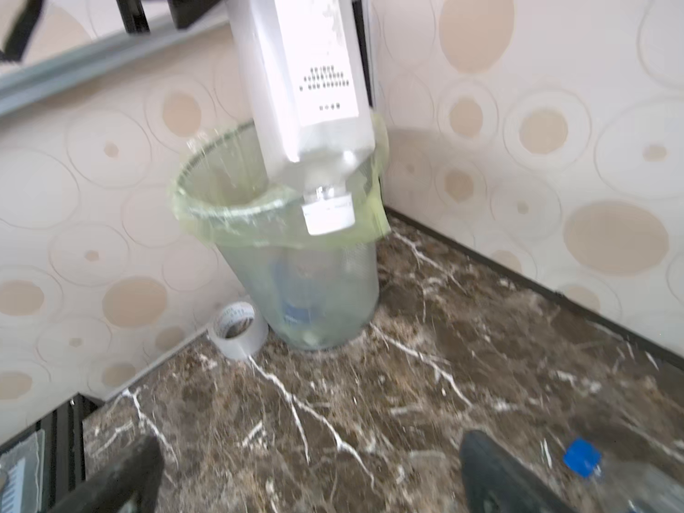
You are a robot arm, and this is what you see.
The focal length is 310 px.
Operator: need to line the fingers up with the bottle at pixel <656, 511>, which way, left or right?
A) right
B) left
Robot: A)
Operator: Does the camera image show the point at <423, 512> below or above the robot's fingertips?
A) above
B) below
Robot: B)
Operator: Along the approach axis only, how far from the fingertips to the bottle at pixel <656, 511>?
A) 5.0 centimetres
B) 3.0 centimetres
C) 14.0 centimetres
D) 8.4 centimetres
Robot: D)
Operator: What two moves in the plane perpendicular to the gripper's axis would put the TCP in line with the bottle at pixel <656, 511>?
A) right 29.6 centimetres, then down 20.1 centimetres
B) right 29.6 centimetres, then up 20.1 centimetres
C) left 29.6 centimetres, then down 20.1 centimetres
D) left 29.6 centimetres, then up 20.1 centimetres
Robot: A)
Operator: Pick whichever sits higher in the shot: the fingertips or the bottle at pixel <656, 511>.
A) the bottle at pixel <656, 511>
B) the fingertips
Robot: B)
